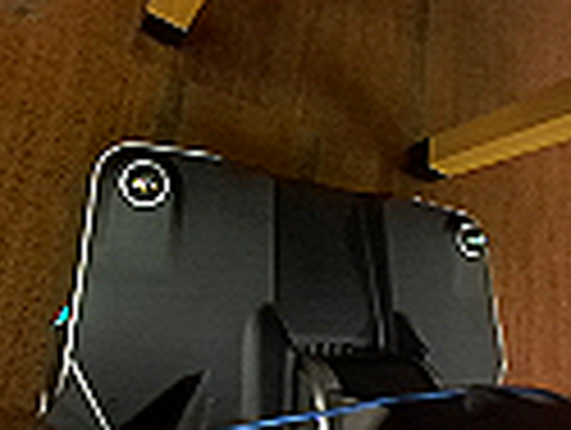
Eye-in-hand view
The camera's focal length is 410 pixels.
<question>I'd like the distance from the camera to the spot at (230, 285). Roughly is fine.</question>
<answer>Estimated at 51 cm.</answer>
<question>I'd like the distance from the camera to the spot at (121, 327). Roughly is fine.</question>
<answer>Estimated at 44 cm.</answer>
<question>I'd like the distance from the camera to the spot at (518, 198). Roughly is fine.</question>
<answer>Estimated at 130 cm.</answer>
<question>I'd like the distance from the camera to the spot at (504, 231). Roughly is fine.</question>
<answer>Estimated at 125 cm.</answer>
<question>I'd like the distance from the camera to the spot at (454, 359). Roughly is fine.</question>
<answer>Estimated at 64 cm.</answer>
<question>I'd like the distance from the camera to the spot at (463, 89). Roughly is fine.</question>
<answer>Estimated at 125 cm.</answer>
